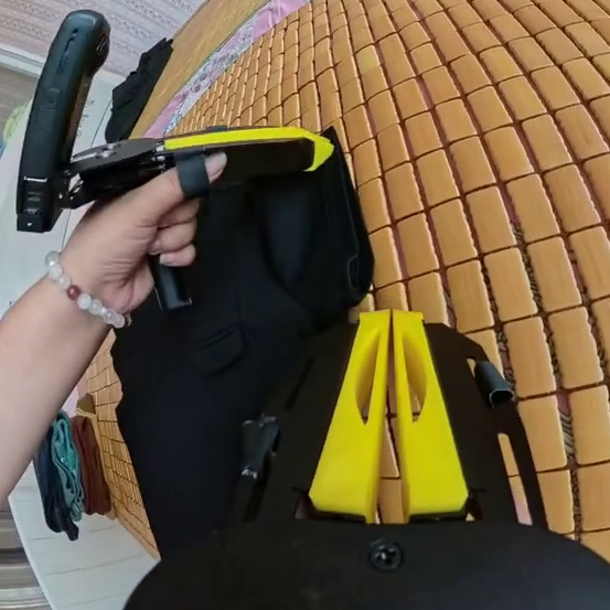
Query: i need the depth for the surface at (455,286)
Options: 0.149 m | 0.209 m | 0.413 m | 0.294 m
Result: 0.149 m
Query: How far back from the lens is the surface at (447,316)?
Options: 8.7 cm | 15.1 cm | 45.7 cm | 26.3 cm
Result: 15.1 cm
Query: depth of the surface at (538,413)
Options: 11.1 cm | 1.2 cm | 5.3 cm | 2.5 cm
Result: 11.1 cm
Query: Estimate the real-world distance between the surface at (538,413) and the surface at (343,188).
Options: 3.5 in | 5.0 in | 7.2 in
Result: 7.2 in
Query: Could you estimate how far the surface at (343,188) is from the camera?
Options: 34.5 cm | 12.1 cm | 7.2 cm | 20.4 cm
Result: 20.4 cm
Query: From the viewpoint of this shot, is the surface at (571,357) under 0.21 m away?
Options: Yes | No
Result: Yes
